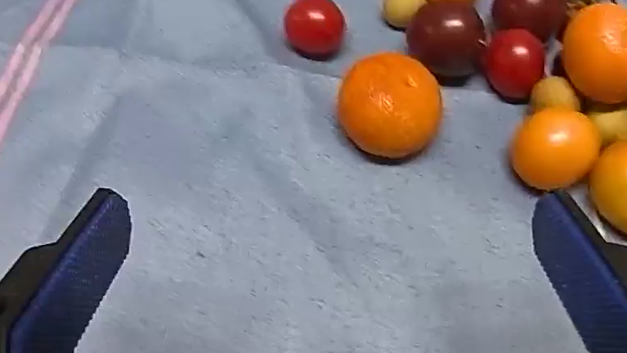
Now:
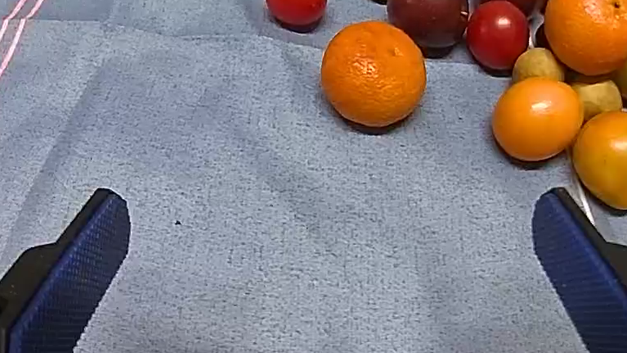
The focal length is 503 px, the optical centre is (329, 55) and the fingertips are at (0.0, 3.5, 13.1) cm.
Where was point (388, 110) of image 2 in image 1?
[405, 141]
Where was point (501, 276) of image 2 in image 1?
[518, 305]
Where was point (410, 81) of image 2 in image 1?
[427, 111]
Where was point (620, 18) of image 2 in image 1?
out of view
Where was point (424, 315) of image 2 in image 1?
[444, 344]
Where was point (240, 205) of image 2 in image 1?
[262, 236]
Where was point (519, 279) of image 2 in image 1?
[536, 308]
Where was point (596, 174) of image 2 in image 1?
[612, 203]
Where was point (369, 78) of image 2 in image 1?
[386, 109]
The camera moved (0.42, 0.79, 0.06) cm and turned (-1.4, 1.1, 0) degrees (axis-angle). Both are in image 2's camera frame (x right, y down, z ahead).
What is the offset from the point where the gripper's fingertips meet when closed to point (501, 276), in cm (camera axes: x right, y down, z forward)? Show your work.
In image 1: (518, 305)
Lens distortion: too large to triangulate
Estimated depth: about 16.3 cm
Right of the camera: about 6.3 cm
Down from the camera: about 8.0 cm
From the fingertips = (right, down, depth) - fingertips = (6.3, 8.0, 16.3) - (0.0, 3.5, 13.1) = (6.3, 4.5, 3.2) cm
If I closed now, would that point be between the fingertips? no
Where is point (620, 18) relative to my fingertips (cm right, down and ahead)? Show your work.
In image 1: out of view, so can't triangulate
Estimated depth: about 18.6 cm
Right of the camera: about 12.3 cm
Down from the camera: about -1.6 cm
From the fingertips = (right, down, depth) - fingertips = (12.3, -1.6, 18.6) - (0.0, 3.5, 13.1) = (12.3, -5.1, 5.5) cm
If I closed now, would that point be between the fingertips? no
